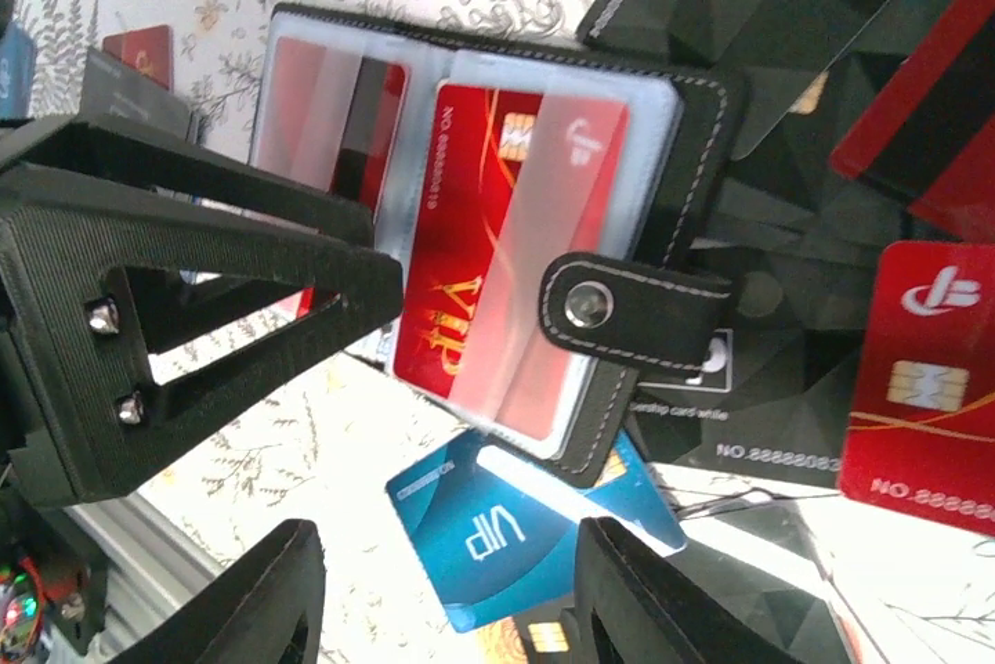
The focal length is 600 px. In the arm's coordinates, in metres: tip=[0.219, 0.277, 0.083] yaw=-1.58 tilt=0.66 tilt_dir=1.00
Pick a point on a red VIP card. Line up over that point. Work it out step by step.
Red VIP card: pixel (936, 443)
Where the gripper would land: (608, 445)
Offset right in the picture ≈ 0.065 m
Offset up in the picture ≈ 0.011 m
Picture right, in the arm's axes = (cos(yaw), sin(yaw)) = (cos(-1.58), sin(-1.58)) = (-0.009, -1.000)
Picture up, in the arm's axes = (-sin(yaw), cos(yaw)) = (1.000, -0.009)
Move = offset right × picture right + offset up × picture up = 0.065 × (-0.009, -1.000) + 0.011 × (1.000, -0.009) = (0.010, -0.065) m
Goal = tip + move = (0.219, 0.277) + (0.010, -0.065) = (0.229, 0.212) m
Length of the move = √(0.010² + (-0.065)²) = 0.066 m
Lined up before moving (within 0.02 m)? 0.066 ≥ 0.02, so no
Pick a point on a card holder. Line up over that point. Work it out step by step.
Card holder: pixel (708, 90)
Where the gripper would land: (608, 445)
Offset right in the picture ≈ 0.021 m
Offset up in the picture ≈ 0.083 m
Picture right, in the arm's axes = (cos(yaw), sin(yaw)) = (cos(-1.58), sin(-1.58)) = (-0.009, -1.000)
Picture up, in the arm's axes = (-sin(yaw), cos(yaw)) = (1.000, -0.009)
Move = offset right × picture right + offset up × picture up = 0.021 × (-0.009, -1.000) + 0.083 × (1.000, -0.009) = (0.083, -0.022) m
Goal = tip + move = (0.219, 0.277) + (0.083, -0.022) = (0.302, 0.255) m
Length of the move = √(0.083² + (-0.022)²) = 0.086 m
Lined up before moving (within 0.02 m)? 0.086 ≥ 0.02, so no
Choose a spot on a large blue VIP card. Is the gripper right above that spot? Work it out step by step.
Large blue VIP card: pixel (488, 512)
Where the gripper would land: (608, 445)
Offset right in the picture ≈ -0.038 m
Offset up in the picture ≈ -0.027 m
Picture right, in the arm's axes = (cos(yaw), sin(yaw)) = (cos(-1.58), sin(-1.58)) = (-0.009, -1.000)
Picture up, in the arm's axes = (-sin(yaw), cos(yaw)) = (1.000, -0.009)
Move = offset right × picture right + offset up × picture up = -0.038 × (-0.009, -1.000) + (-0.027) × (1.000, -0.009) = (-0.027, 0.038) m
Goal = tip + move = (0.219, 0.277) + (-0.027, 0.038) = (0.192, 0.315) m
Length of the move = √((-0.027)² + 0.038²) = 0.047 m
Lined up (within 0.02 m)? 0.047 ≥ 0.02, so no
